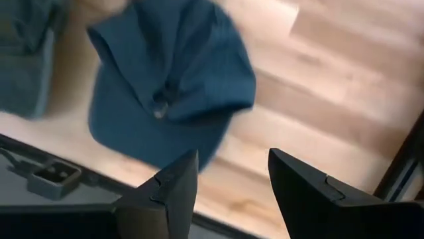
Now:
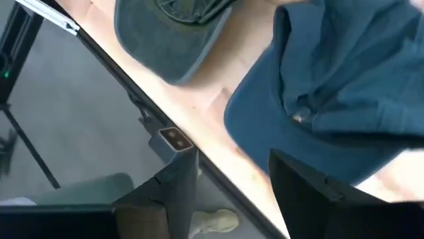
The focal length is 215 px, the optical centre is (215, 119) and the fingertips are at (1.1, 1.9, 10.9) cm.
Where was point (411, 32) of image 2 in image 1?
[214, 19]
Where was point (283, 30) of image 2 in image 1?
[104, 46]
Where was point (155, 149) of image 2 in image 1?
[36, 192]
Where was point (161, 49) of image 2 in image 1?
[5, 84]
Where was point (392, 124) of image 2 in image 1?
[215, 98]
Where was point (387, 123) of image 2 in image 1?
[211, 99]
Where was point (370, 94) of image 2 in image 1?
[199, 79]
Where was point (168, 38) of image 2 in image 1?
[6, 71]
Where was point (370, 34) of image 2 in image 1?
[185, 27]
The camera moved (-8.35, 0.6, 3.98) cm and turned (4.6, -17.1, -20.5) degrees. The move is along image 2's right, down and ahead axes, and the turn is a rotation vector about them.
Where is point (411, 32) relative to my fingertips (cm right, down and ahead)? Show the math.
Match in image 1: (214, 19)
Lens distortion: small
Corrected for the turn = (214, 19) rotated by (-4.6, 17.1, 20.5) degrees = (312, 51)
Disparity in x = 312 - 411 = -99 px
Pixels from centre = 312 - 215 = 97 px
Depth = (focal length * move right - pixels from centre * move ahead) / disparity = (215 * (-8.35) - 97 * 3.98) / (-99) = (-1795.25 - 386.06) / (-99) = -2181.31 / (-99) = 22.0 cm
Right of the camera ~ 20.2 cm
Down from the camera ~ -9.0 cm
From the fingertips = (right, down, depth) - fingertips = (20.2, -9.0, 22.0) - (1.1, 1.9, 10.9) = (19.1, -10.9, 11.1) cm
Would closing now pinch that exact spot? no
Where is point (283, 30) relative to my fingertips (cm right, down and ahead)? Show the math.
Match in image 1: (104, 46)
Lens distortion: small
Corrected for the turn = (104, 46) rotated by (-4.6, 17.1, 20.5) degrees = (202, 50)
Disparity in x = 202 - 283 = -81 px
Pixels from centre = 202 - 215 = -13 px
Depth = (focal length * move right - pixels from centre * move ahead) / disparity = (215 * (-8.35) - (-13) * 3.98) / (-81) = (-1795.25 - (-51.74)) / (-81) = -1743.51 / (-81) = 21.5 cm
Right of the camera ~ 6.8 cm
Down from the camera ~ -9.1 cm
From the fingertips = (right, down, depth) - fingertips = (6.8, -9.1, 21.5) - (1.1, 1.9, 10.9) = (5.7, -11.0, 10.6) cm
Would closing now pinch that exact spot? no
